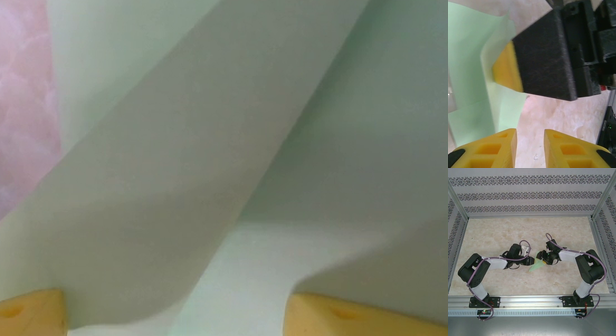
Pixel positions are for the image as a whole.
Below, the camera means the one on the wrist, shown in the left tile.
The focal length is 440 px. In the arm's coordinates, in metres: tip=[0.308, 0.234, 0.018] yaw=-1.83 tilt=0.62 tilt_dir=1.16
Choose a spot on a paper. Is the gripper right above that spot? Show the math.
Paper: at (380, 129)
Going straight down, the gripper lands at: (200, 290)
Offset right in the picture: about 0.031 m
Offset up in the picture: about 0.043 m
Picture right, in the arm's axes = (cos(yaw), sin(yaw)) = (cos(-1.83), sin(-1.83)) = (-0.256, -0.967)
Picture up, in the arm's axes = (-sin(yaw), cos(yaw)) = (0.967, -0.256)
Move = offset right * picture right + offset up * picture up = 0.031 * (-0.256, -0.967) + 0.043 * (0.967, -0.256) = (0.034, -0.041) m
New position = tip + move = (0.308, 0.234) + (0.034, -0.041) = (0.342, 0.193) m
Length of the move = sqrt(0.034^2 + (-0.041)^2) = 0.053 m
Lined up (within 0.02 m)? 0.053 >= 0.02, so no
